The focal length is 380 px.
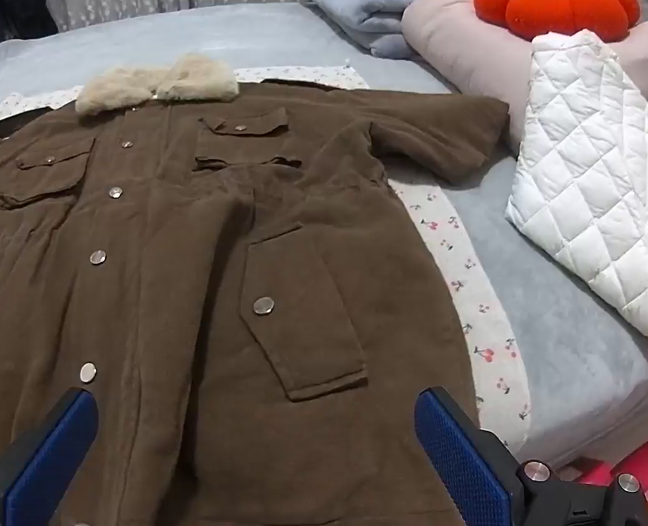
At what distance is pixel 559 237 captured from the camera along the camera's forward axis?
1.192ft

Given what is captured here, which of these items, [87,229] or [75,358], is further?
[87,229]

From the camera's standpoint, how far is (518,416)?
258mm

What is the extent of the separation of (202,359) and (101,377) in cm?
7.5

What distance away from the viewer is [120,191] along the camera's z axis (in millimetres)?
352

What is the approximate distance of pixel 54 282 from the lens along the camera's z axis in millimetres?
263

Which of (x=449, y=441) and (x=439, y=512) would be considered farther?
(x=439, y=512)

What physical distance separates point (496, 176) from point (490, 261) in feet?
0.58

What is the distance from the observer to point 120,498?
152 millimetres

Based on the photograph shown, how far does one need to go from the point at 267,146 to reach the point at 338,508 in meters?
0.37

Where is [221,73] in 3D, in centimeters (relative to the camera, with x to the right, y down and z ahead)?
(-15.0, -30.1, 54.0)

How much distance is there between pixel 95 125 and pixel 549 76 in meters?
0.63

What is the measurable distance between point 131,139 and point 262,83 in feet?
0.72

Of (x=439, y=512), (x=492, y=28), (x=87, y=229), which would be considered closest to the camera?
(x=439, y=512)

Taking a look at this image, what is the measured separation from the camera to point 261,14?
114.9 centimetres

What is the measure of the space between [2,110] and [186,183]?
0.65 m

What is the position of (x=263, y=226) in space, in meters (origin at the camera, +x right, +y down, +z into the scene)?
(-0.051, -0.031, 0.326)

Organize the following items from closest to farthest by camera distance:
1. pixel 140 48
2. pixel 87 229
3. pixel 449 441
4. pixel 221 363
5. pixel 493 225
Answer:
pixel 449 441
pixel 221 363
pixel 87 229
pixel 493 225
pixel 140 48

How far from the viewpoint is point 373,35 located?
0.83m

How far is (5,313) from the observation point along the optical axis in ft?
0.78

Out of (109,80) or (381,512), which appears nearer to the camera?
(381,512)

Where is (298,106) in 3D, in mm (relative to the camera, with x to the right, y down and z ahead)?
(-28, -204, 475)

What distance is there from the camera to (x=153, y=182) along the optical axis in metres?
0.36
